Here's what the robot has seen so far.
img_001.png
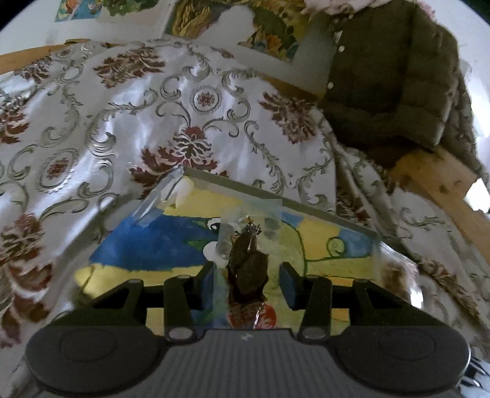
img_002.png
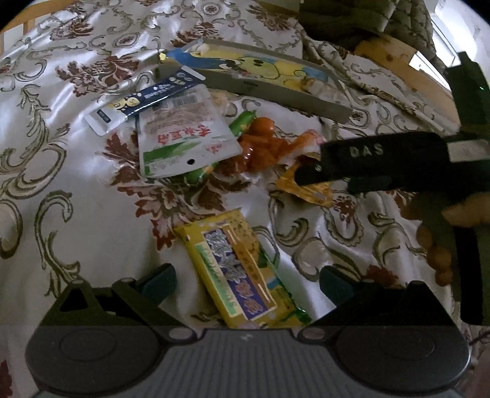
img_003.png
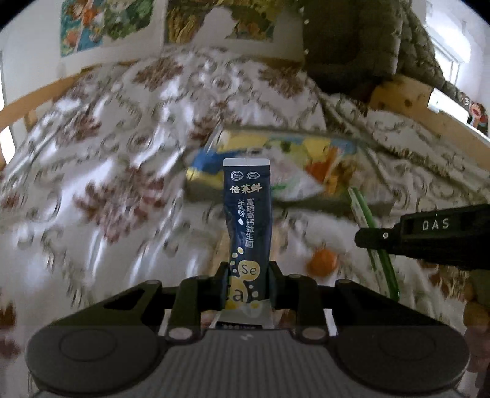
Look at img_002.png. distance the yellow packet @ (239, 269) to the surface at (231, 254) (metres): 0.013
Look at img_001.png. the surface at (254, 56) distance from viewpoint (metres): 0.762
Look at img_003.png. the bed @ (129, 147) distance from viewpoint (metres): 0.427
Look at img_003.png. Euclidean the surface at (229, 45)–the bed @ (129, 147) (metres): 0.829
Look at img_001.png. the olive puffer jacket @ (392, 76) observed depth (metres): 0.459
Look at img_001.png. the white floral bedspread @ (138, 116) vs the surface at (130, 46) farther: surface at (130, 46)
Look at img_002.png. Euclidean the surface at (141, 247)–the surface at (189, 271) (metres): 0.037
